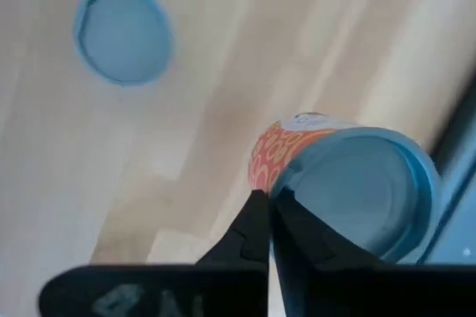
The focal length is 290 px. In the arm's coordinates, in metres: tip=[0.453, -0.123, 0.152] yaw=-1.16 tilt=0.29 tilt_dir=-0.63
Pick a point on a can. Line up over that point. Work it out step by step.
Can: pixel (357, 171)
Spot straight below the gripper: (207, 141)
Error right in the picture ~ 0.040 m
Error up in the picture ~ 0.011 m, after correcting for the viewing angle (in raw pixels, the point is below the landing spot)
Picture right, in the arm's axes = (cos(yaw), sin(yaw)) = (cos(-1.16), sin(-1.16)) = (0.399, -0.917)
Picture up, in the arm's axes = (-sin(yaw), cos(yaw)) = (0.917, 0.399)
Move = error right * picture right + error up * picture up = 0.040 * (0.399, -0.917) + 0.011 * (0.917, 0.399) = (0.026, -0.032) m
Goal = tip + move = (0.453, -0.123) + (0.026, -0.032) = (0.479, -0.155) m
Distance to move = sqrt(0.026**2 + (-0.032)**2) = 0.041 m
Already lined up (within 0.02 m)? 0.041 >= 0.02, so no
